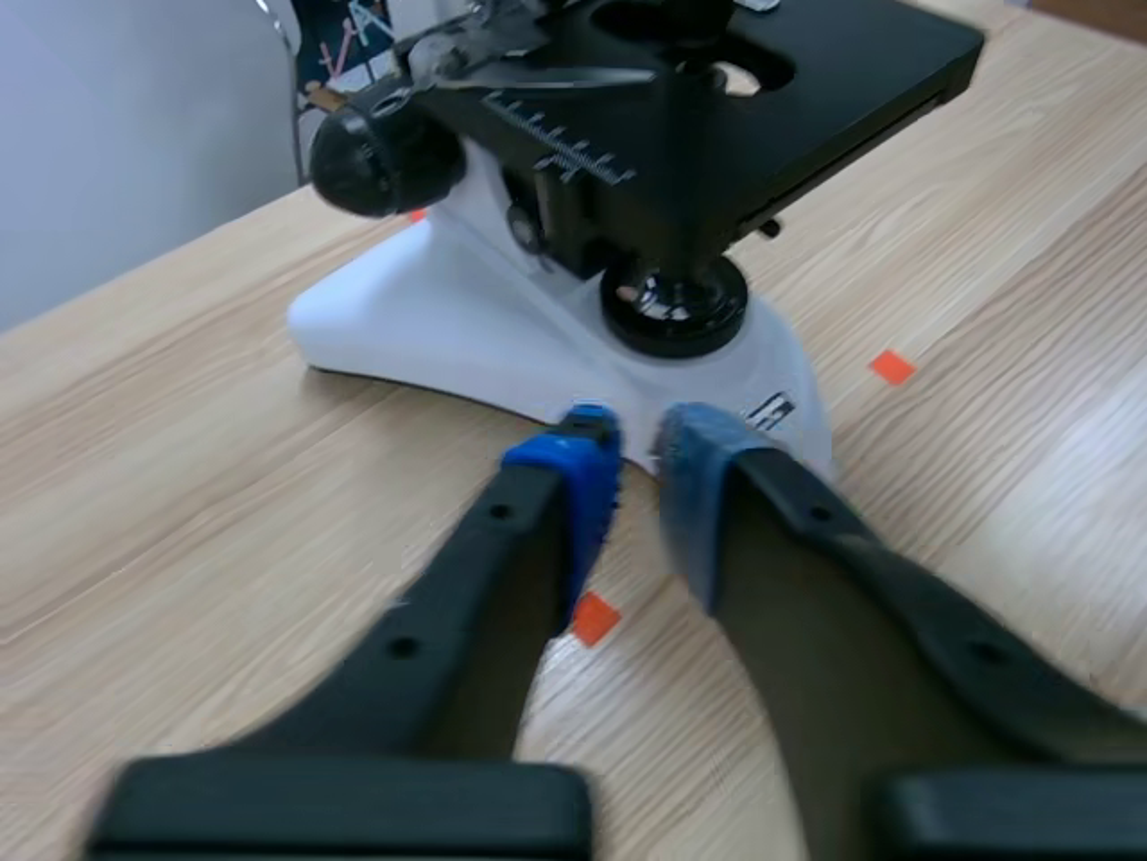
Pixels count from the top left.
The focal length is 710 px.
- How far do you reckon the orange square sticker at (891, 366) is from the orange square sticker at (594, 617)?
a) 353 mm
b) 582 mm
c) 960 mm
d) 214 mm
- d
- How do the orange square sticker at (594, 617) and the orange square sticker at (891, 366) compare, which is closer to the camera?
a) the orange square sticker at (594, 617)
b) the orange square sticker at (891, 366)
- a
